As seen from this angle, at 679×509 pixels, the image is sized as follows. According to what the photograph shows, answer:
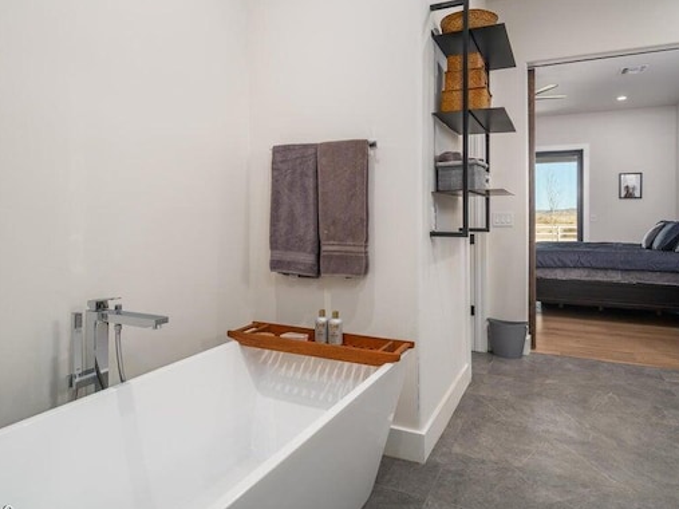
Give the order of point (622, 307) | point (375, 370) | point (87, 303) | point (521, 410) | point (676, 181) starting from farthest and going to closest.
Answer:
point (676, 181)
point (622, 307)
point (521, 410)
point (375, 370)
point (87, 303)

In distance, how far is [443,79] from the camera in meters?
2.42

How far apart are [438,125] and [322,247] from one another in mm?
904

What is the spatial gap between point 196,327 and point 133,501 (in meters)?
0.78

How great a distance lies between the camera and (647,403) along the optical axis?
2.82 meters

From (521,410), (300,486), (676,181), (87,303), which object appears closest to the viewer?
(300,486)

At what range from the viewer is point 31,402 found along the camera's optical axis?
134 cm

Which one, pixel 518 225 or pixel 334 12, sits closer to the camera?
pixel 334 12

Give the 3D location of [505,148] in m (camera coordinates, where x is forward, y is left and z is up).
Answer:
(3.84, -1.37, 0.88)

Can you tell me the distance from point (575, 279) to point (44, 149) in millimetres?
5310

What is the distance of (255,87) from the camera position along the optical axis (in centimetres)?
238

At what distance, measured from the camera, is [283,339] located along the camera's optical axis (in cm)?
196

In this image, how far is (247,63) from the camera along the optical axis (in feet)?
7.79

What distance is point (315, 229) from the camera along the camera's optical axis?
217cm

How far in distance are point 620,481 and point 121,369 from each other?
2.04 meters

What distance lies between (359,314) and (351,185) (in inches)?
24.3

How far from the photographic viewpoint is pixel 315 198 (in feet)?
7.12

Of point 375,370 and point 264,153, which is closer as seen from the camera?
point 375,370

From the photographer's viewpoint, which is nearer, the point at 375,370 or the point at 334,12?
the point at 375,370

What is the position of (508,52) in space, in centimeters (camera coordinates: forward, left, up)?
(261, -95, 114)

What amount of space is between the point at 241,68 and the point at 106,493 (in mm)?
1976

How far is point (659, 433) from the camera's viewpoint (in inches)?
95.9

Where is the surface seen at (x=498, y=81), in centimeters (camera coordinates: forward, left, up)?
(383, -131, 144)
